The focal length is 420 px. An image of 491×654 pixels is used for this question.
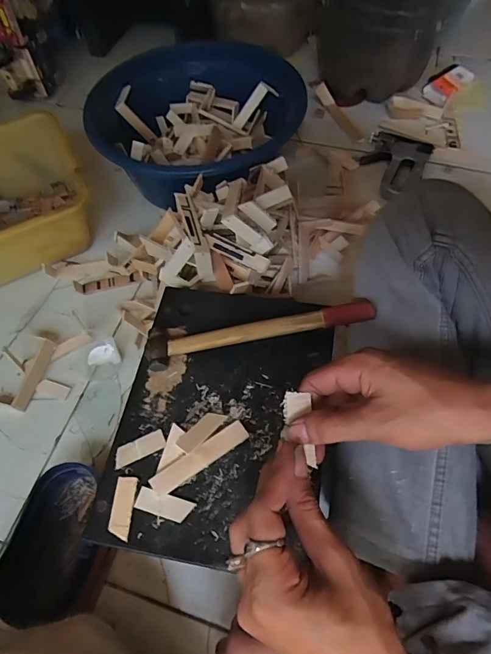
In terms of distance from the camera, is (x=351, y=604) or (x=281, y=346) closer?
(x=351, y=604)

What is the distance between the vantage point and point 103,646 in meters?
0.377

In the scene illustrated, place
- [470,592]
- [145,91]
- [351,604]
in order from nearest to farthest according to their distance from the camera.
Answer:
[351,604] < [470,592] < [145,91]

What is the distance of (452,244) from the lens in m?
0.401

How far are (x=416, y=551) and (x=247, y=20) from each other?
970 millimetres

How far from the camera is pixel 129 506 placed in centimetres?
37.7

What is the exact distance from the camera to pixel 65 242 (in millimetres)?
647

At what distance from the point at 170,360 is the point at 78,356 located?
215mm

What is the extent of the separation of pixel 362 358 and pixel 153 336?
234mm

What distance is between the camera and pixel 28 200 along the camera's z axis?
74.2 centimetres

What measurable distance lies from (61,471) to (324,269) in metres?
0.465

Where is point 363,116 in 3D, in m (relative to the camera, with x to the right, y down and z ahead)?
(0.235, -0.417, 0.834)

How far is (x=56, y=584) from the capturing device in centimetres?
45.5

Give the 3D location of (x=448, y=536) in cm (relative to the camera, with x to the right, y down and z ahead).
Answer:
(17.8, 18.3, 36.8)

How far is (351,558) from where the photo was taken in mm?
246

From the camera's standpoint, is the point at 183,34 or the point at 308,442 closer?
the point at 308,442

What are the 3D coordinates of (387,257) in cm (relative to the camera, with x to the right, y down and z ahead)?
(14.5, -7.1, 42.9)

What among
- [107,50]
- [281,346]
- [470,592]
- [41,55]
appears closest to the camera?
[470,592]

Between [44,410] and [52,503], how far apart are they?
0.416 ft

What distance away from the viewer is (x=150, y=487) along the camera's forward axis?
0.380 m

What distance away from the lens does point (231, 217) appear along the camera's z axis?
0.506 m

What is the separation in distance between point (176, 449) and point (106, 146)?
478mm

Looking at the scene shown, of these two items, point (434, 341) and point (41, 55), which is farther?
point (41, 55)
